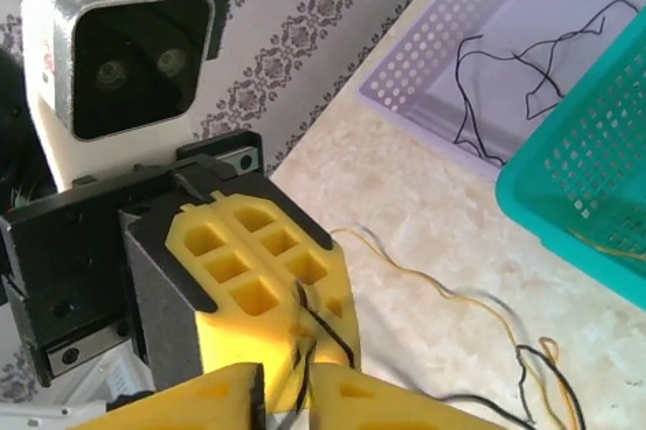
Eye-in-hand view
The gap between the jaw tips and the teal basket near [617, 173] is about 447 mm.
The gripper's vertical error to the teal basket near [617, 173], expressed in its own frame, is 111 mm down.
